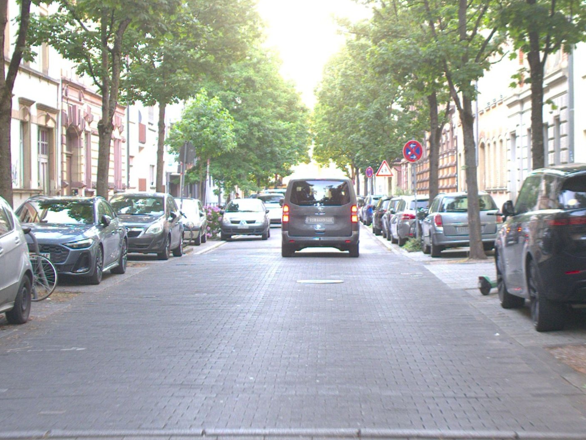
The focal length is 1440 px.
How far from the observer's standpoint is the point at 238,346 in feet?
48.2

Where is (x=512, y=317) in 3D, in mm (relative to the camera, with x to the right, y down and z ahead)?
(2706, 1193, 17633)

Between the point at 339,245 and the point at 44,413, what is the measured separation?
23.7 m

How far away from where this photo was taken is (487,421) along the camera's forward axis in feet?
33.1

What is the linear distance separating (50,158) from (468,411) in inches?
1263

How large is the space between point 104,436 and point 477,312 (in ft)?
32.4

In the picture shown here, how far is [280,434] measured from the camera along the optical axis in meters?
9.65

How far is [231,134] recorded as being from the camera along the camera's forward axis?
165 ft

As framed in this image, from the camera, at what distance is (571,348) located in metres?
14.3

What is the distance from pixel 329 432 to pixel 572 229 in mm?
5745

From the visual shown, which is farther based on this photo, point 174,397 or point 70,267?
point 70,267

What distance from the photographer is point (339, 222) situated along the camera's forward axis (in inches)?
1305

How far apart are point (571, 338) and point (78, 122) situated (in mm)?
31768

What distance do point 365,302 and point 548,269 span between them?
5198 millimetres

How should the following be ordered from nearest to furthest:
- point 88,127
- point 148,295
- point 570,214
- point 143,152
point 570,214
point 148,295
point 88,127
point 143,152

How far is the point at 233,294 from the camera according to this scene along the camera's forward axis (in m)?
21.7

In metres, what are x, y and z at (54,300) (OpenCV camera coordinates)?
(-3.40, 1.14, 20.45)

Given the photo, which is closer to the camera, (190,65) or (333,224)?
(333,224)

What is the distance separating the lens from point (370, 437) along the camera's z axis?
9462 mm

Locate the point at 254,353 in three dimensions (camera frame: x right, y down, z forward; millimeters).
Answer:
(-376, 1305, 14149)

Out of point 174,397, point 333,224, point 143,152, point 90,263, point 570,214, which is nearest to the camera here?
point 174,397

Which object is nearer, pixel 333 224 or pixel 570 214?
pixel 570 214

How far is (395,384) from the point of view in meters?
12.0
